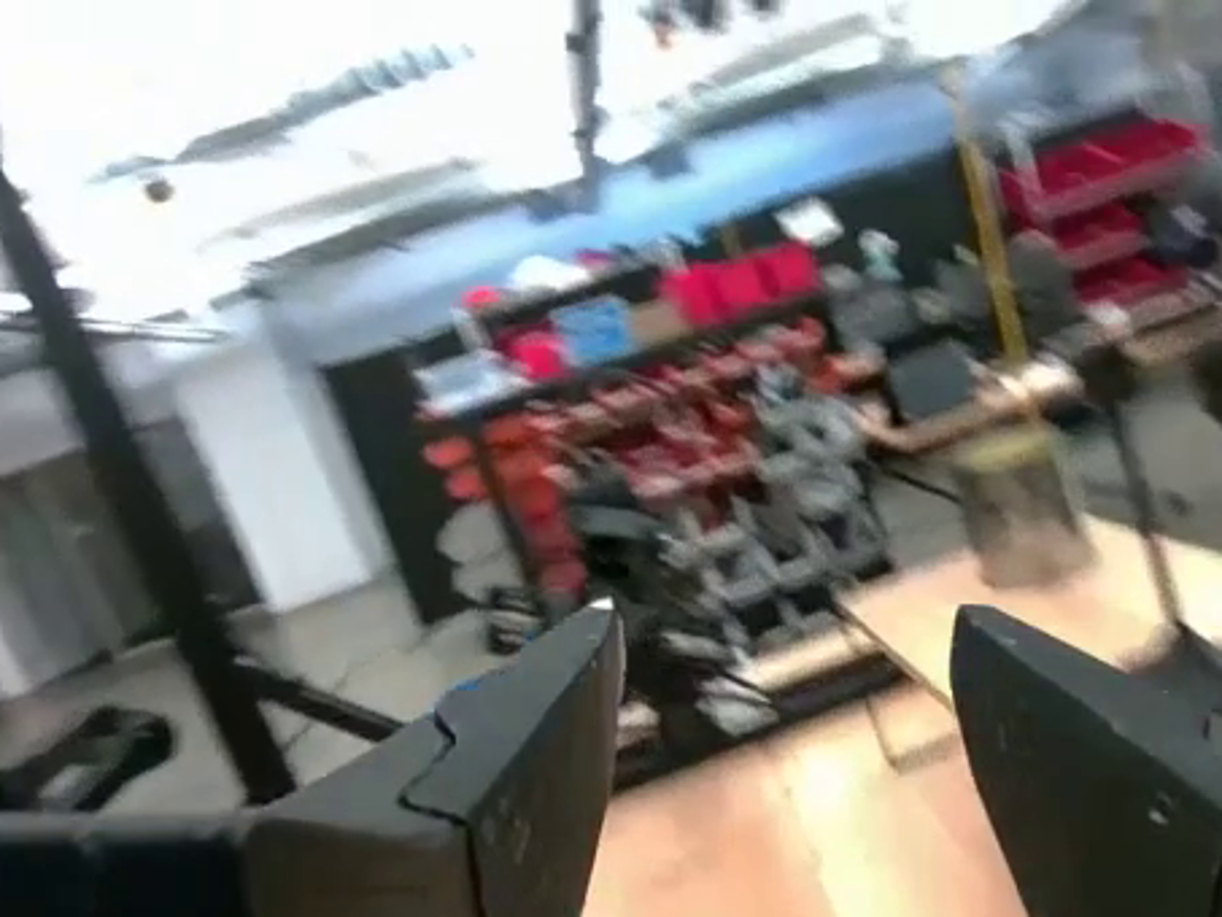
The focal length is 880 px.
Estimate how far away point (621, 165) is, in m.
4.857
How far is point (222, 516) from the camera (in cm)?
486.8
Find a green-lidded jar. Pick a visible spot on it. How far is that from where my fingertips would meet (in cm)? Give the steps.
Where the fingertips would meet: pixel (782, 643), depth ≈ 10.9 cm
Green-lidded jar: pixel (1026, 524), depth ≈ 56.5 cm
Forward = object depth - fingertip depth = 56.5 - 10.9 = 45.6 cm
Right of the fingertips ≈ 20.2 cm
Down from the fingertips ≈ 0.1 cm
Distance = √(forward² + right² + down²) = √(45.6² + 20.2² + 0.1²) = 49.9 cm
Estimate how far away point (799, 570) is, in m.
2.458
